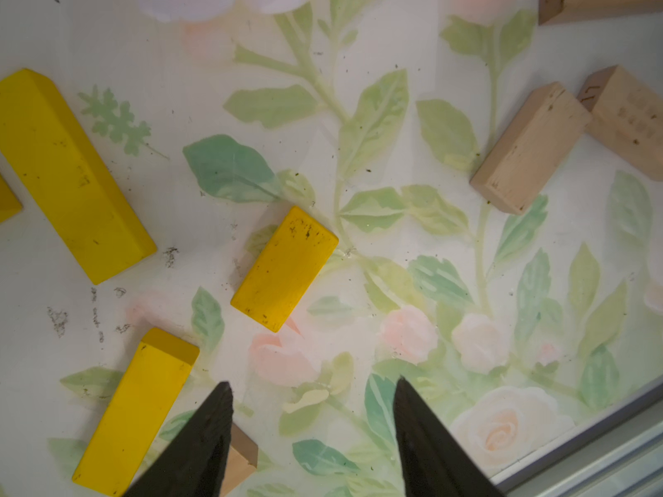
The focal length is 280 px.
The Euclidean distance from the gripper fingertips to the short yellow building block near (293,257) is 7 cm.
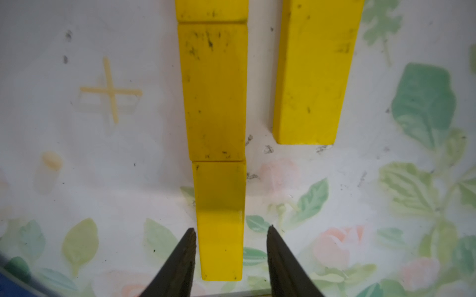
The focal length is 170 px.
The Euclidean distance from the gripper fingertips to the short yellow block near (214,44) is 9 cm.
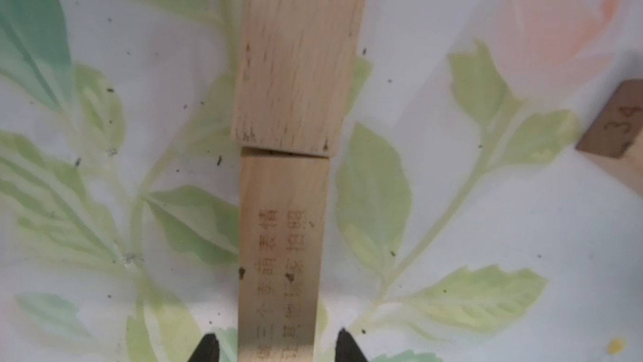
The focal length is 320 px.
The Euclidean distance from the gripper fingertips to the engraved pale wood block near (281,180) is 5 cm.
